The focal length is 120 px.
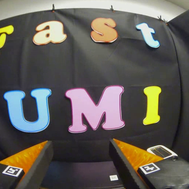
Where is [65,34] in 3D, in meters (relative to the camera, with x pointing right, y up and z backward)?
(-0.190, 0.467, -0.681)

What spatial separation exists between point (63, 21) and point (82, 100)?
26.58 inches

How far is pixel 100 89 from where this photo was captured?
708mm

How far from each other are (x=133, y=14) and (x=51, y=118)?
117.0 cm

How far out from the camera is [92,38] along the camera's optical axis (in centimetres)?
71.2

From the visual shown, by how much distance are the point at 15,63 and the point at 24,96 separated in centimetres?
27.0

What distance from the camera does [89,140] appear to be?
688mm

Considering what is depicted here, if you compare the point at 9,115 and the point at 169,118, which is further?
the point at 169,118

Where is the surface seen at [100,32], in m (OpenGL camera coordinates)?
(0.057, 0.497, -0.722)

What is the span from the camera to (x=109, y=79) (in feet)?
2.363

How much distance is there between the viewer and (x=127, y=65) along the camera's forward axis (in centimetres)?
74.2

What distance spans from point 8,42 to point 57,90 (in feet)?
1.878

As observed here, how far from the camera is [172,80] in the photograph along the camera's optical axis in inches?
31.67

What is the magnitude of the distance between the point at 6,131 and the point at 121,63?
0.946m

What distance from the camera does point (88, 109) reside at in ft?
2.256

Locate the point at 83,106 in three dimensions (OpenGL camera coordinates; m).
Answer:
(-0.064, -0.080, -0.684)

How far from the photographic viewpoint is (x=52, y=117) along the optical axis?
0.661 meters

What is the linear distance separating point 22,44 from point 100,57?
0.554 meters

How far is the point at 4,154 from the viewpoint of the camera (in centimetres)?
58.6
